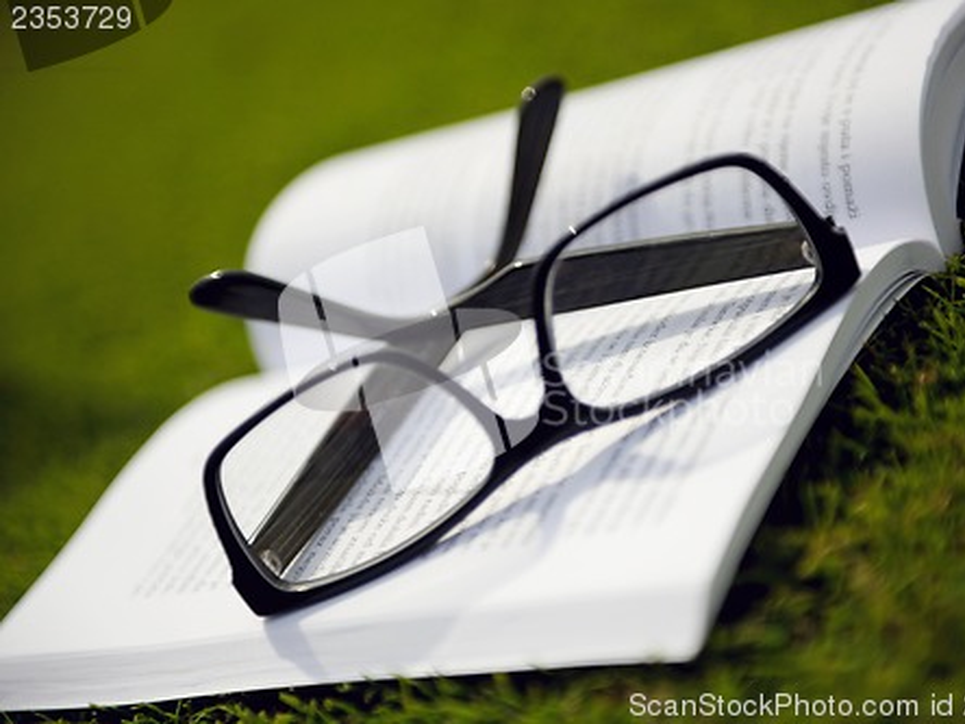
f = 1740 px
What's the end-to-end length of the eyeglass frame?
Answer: 130 millimeters
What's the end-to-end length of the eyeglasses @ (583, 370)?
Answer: 134 millimeters
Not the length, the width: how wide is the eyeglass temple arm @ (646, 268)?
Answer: 11 millimeters
